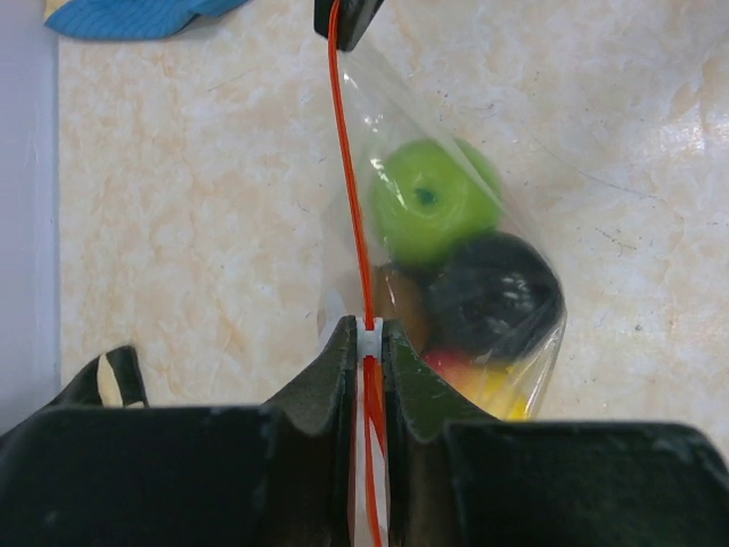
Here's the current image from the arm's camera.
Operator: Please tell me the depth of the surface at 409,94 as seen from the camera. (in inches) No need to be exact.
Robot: 16 inches
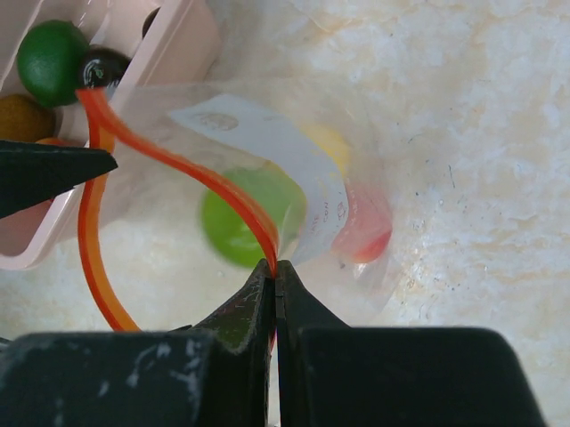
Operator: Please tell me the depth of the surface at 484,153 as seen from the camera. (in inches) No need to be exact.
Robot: 14 inches
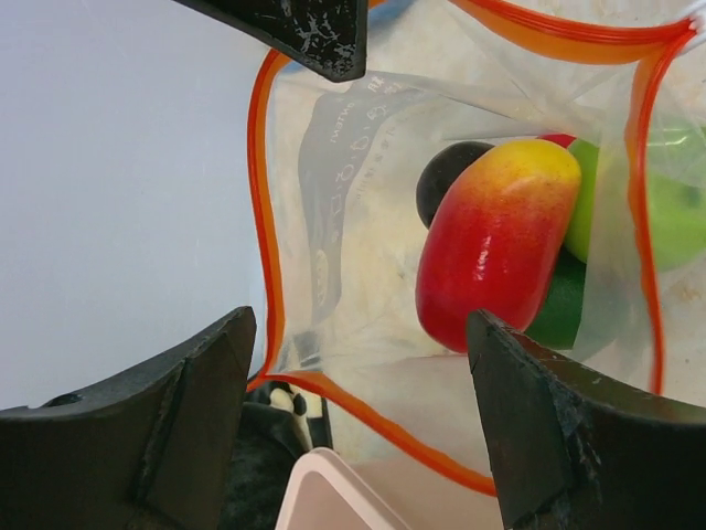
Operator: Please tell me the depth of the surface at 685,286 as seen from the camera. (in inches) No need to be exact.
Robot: 10 inches
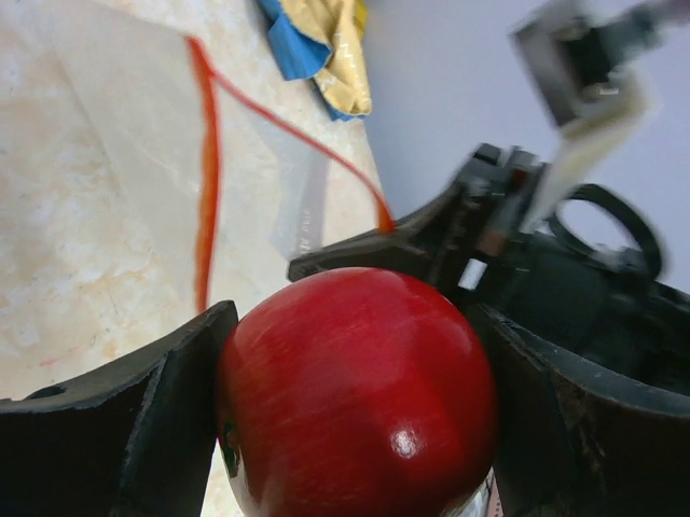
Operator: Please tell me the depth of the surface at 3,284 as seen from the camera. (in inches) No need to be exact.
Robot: 10 inches
